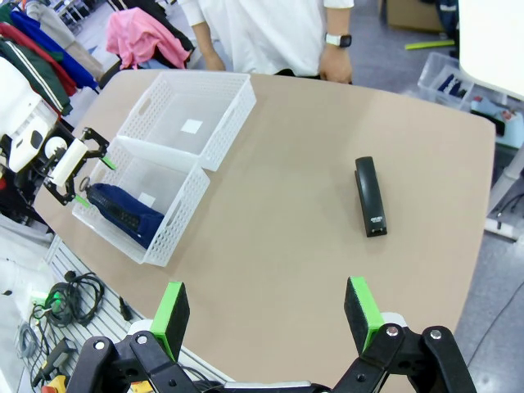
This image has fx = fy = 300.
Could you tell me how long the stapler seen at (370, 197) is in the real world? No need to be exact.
12 cm
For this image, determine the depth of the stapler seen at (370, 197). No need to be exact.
42 cm
